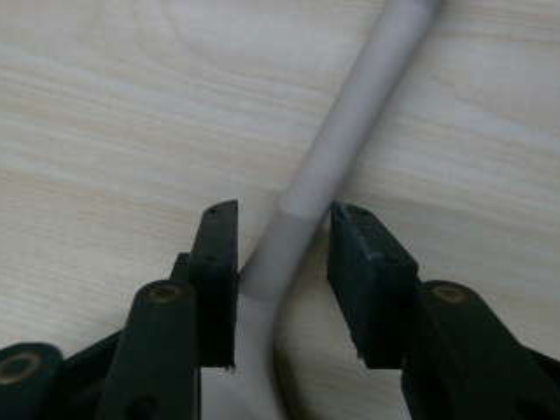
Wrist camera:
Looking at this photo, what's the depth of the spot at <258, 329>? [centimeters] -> 10 centimeters.
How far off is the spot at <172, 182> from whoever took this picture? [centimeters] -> 13 centimeters.
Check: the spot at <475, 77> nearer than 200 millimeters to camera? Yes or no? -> Yes.
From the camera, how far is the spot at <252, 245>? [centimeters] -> 11 centimeters.
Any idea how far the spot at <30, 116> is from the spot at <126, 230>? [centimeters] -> 6 centimeters.
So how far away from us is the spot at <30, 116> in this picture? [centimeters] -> 13 centimeters.
